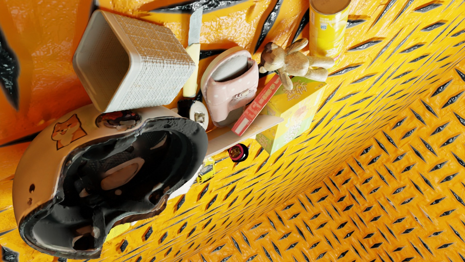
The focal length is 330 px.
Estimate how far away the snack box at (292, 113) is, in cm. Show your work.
Opposite edges: (324, 82), (268, 153)
Actual size ≈ 23.9 cm
Apparent size = √((324 - 268)² + (153 - 82)²) = 90 px
Depth = focal length · actual size / apparent size = 330 · 23.9 / 90 = 87.6 cm
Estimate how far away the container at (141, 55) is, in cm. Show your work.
Opposite edges: (72, 63), (194, 63)
Actual size ≈ 15.4 cm
Apparent size = 194 - 72 = 122 px
Depth = focal length · actual size / apparent size = 330 · 15.4 / 122 = 41.7 cm
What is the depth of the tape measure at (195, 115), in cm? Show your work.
Opposite edges: (177, 102), (208, 120)
Actual size ≈ 6.8 cm
Apparent size = √((208 - 177)² + (120 - 102)²) = 36 px
Depth = focal length · actual size / apparent size = 330 · 6.8 / 36 = 62.3 cm
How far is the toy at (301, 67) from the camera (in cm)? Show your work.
Opposite edges: (260, 63), (334, 63)
Actual size ≈ 14.4 cm
Apparent size = 334 - 260 = 74 px
Depth = focal length · actual size / apparent size = 330 · 14.4 / 74 = 64.2 cm
